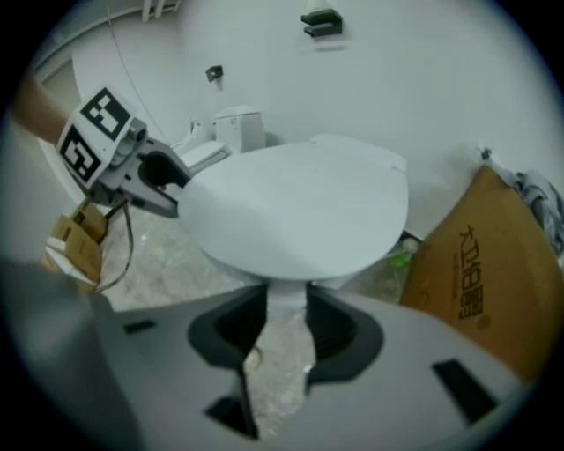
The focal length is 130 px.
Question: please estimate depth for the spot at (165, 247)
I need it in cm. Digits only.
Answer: 76.9

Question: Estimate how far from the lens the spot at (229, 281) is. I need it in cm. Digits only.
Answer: 63.3

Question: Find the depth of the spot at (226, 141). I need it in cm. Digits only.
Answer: 81.3

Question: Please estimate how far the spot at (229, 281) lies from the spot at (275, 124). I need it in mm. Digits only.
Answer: 1089

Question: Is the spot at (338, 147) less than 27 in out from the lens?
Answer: yes

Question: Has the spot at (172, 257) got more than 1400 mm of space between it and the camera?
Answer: no

